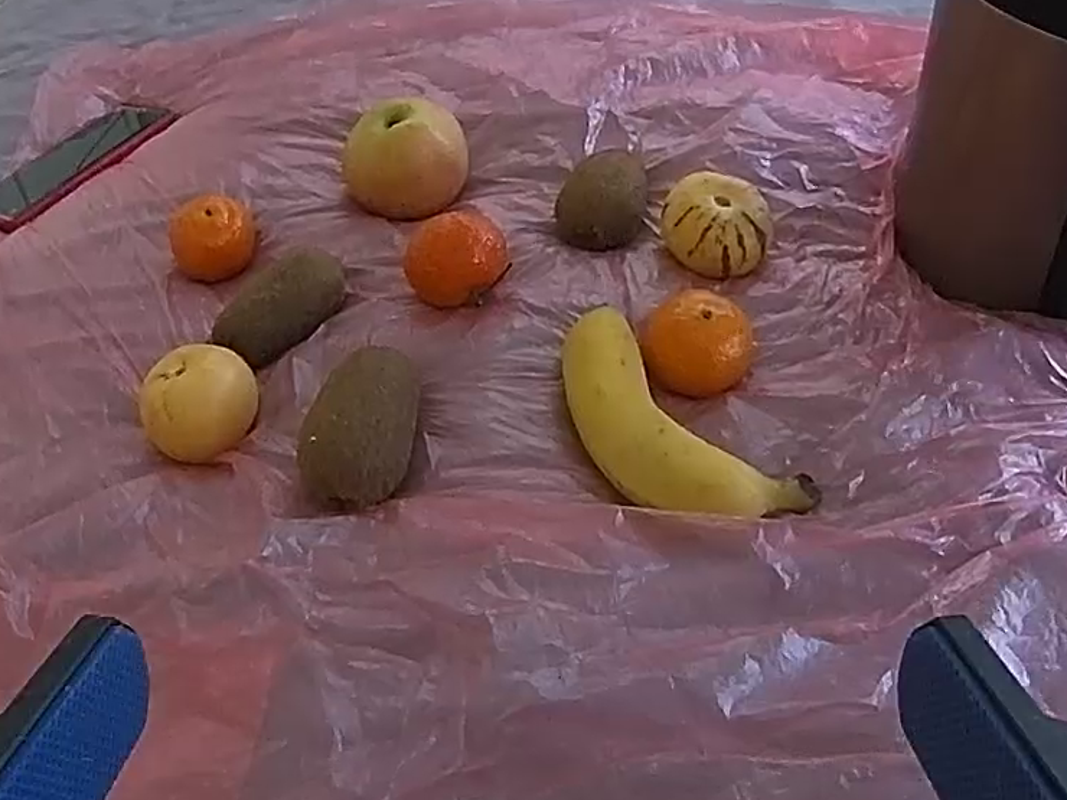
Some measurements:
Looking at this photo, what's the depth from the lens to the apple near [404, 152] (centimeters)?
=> The distance from the camera to the apple near [404, 152] is 45 cm.
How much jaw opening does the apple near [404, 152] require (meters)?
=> For the apple near [404, 152], the width is 0.07 m.
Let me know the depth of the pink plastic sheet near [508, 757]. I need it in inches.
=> Relative to the camera, the pink plastic sheet near [508, 757] sits at a depth of 9 in.
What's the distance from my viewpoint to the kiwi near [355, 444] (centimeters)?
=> Measured from the camera, the kiwi near [355, 444] is 32 cm away.
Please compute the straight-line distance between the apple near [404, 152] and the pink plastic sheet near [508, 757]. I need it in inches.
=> A string stretched from the apple near [404, 152] to the pink plastic sheet near [508, 757] would measure 12 in.
